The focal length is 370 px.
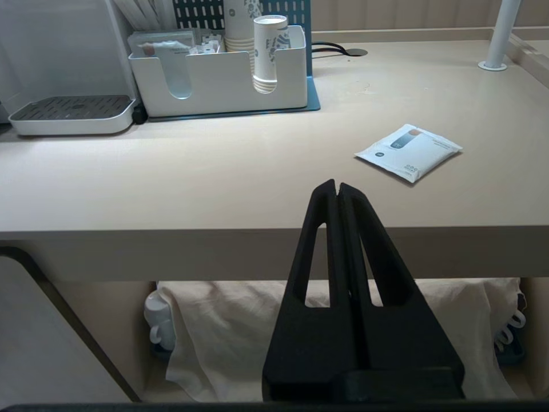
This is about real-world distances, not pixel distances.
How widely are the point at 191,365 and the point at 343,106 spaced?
594 mm

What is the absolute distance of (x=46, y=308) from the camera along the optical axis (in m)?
0.554

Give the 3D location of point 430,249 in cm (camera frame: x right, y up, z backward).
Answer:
(18.1, -5.1, -42.3)

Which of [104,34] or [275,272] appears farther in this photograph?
[104,34]

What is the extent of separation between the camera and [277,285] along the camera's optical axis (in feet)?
2.441

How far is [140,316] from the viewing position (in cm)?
75.8

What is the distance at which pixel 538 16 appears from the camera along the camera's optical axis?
0.874 m

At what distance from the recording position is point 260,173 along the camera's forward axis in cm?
50.8

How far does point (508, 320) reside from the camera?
69.3 centimetres

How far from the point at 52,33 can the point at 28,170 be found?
22.5 cm

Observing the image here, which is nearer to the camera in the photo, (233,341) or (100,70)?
(100,70)

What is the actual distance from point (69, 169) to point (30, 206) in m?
0.080

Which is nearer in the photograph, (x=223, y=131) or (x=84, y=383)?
(x=223, y=131)

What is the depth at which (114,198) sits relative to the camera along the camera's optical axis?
0.491 m

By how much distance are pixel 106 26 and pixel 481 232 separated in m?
0.608

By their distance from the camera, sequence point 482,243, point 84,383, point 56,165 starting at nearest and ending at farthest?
1. point 482,243
2. point 56,165
3. point 84,383

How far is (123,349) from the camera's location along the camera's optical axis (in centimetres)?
70.5

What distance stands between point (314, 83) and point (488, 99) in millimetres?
318

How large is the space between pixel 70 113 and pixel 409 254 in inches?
22.29

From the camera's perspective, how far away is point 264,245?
43.9 cm

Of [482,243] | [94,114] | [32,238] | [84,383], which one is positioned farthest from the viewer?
[84,383]

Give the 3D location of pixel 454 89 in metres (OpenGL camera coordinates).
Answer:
(0.335, 0.216, -0.673)

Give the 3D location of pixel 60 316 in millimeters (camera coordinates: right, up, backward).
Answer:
(-306, -159, -561)
